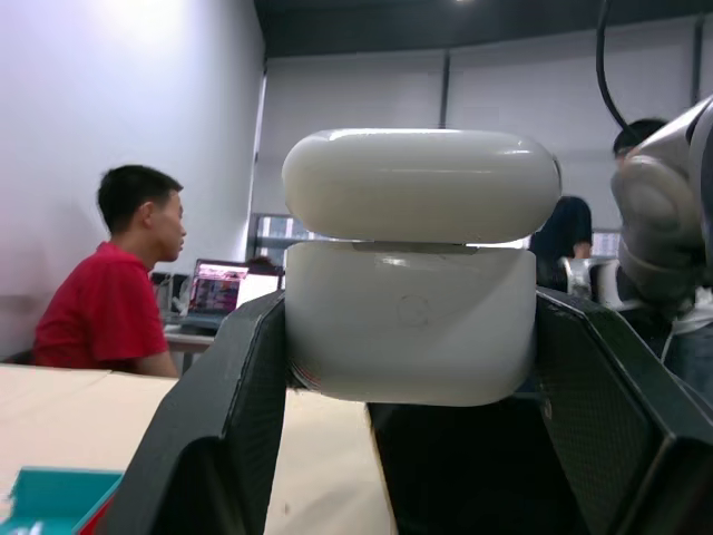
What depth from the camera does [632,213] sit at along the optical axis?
0.914 ft

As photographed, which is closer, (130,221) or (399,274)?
(399,274)

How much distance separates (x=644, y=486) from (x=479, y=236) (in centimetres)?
4.8

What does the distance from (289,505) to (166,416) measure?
33.0 centimetres

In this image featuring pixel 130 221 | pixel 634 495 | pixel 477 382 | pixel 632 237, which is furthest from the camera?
pixel 130 221

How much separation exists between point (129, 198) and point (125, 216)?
44 mm

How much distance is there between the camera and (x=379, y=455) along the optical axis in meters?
0.466

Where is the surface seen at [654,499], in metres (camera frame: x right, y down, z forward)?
(0.042, 0.031, 0.059)

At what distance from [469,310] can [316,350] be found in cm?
3.1

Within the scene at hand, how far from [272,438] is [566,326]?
5.7 cm

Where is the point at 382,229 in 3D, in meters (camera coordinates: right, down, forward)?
(0.006, -0.008, 0.085)

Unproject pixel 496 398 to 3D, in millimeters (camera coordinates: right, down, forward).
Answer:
(29, 25, 85)

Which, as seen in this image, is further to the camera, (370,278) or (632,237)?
(632,237)

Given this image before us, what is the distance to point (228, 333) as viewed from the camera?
0.080 meters

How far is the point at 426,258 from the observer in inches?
3.42

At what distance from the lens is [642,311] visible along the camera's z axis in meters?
0.313

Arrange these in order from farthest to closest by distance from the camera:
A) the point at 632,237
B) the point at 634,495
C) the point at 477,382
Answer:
the point at 632,237 > the point at 477,382 > the point at 634,495

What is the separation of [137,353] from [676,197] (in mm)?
948

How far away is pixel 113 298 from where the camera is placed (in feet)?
3.003

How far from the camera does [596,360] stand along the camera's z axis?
0.224ft

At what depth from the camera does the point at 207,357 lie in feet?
0.235

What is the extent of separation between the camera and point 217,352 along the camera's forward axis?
0.073 meters

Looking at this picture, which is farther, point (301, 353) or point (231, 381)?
point (301, 353)
